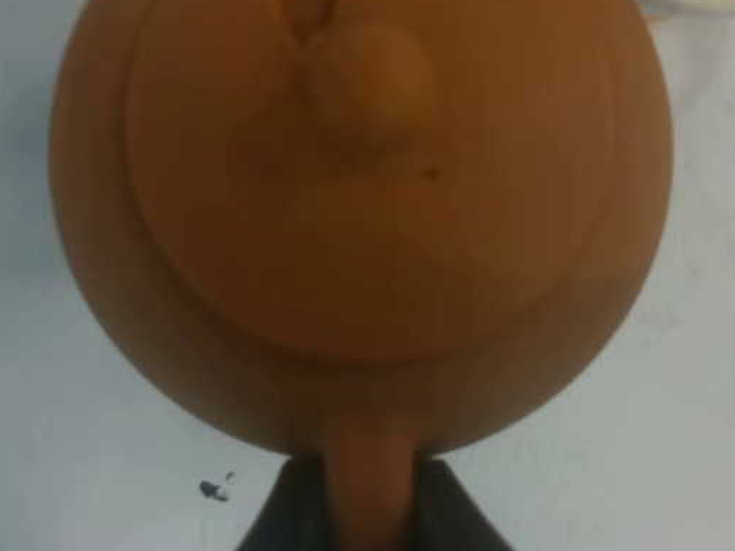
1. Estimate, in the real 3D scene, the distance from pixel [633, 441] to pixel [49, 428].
~5.7 inches.
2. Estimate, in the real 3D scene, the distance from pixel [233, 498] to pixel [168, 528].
~0.7 inches.
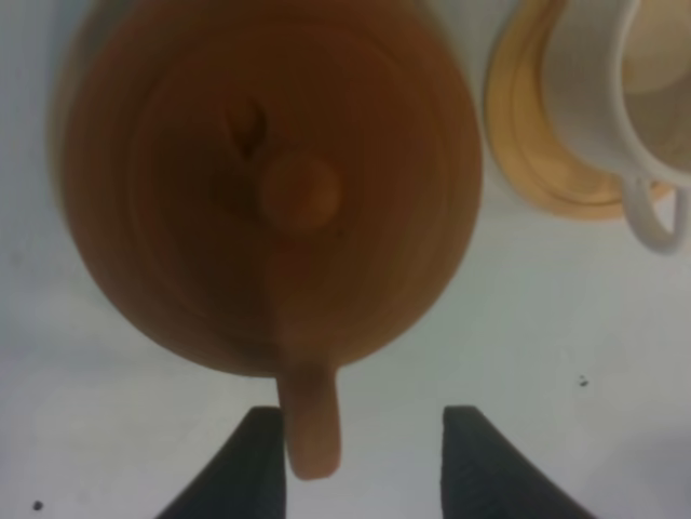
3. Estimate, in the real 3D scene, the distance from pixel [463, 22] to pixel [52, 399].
~6.7 inches.
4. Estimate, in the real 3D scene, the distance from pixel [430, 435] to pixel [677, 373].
~3.7 inches.
